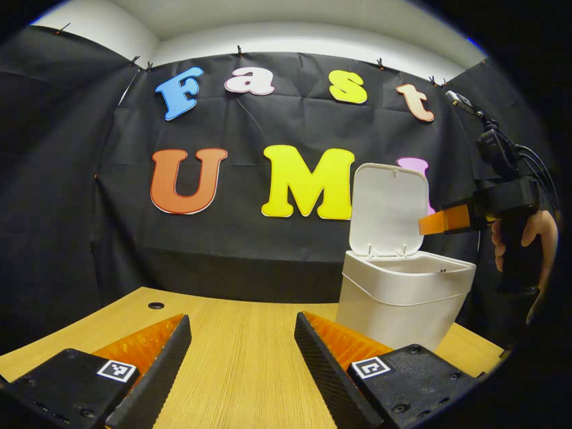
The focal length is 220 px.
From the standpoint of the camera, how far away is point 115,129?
65.0cm

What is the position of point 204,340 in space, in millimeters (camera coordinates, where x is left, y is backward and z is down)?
(180, -407, 339)

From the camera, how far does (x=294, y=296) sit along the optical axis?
720 millimetres

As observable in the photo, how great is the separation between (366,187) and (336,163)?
43.8 cm

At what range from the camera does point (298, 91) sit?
816 millimetres

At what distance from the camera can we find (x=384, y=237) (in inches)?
15.19

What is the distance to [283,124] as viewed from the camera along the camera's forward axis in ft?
2.577

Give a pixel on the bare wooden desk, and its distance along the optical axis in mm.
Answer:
[241, 385], 267 mm

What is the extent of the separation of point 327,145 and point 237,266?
0.603 meters

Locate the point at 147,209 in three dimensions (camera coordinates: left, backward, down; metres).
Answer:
(0.499, -0.678, -0.027)

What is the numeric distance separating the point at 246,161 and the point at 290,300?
0.587 meters

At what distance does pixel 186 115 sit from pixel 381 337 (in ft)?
3.262

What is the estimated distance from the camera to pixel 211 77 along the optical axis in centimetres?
78.4

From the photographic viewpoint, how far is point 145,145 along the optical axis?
706mm

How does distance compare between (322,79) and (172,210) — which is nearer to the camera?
(172,210)

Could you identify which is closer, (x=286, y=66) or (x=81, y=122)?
(x=81, y=122)

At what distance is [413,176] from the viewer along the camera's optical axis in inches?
14.88

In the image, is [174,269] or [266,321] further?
[174,269]
